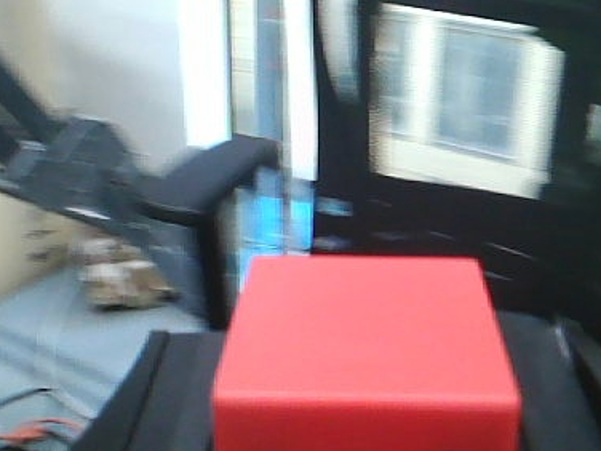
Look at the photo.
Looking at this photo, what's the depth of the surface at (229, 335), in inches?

3.6

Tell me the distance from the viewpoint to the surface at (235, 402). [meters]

0.071

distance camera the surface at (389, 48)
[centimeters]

99.7

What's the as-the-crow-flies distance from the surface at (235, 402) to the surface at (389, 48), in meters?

0.965

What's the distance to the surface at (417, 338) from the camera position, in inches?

2.8

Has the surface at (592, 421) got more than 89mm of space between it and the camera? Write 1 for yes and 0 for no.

0

